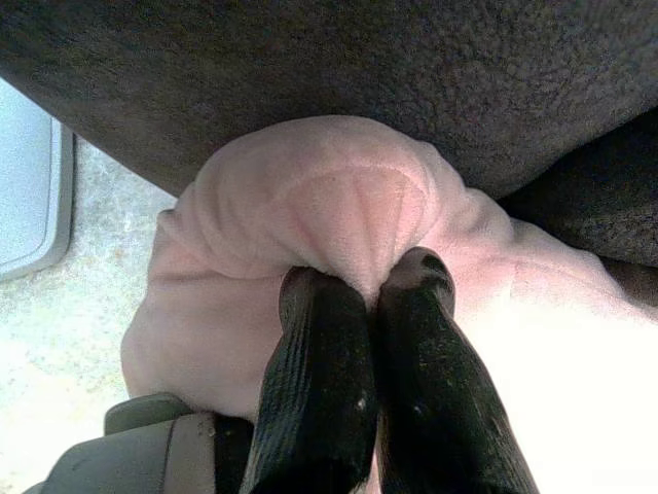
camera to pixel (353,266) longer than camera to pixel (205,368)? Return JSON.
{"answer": false}
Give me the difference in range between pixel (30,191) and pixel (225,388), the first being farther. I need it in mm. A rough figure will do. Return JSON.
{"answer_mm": 215}
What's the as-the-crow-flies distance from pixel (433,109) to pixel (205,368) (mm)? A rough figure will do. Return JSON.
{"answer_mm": 94}
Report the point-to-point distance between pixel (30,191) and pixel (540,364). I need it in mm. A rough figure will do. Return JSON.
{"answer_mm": 383}
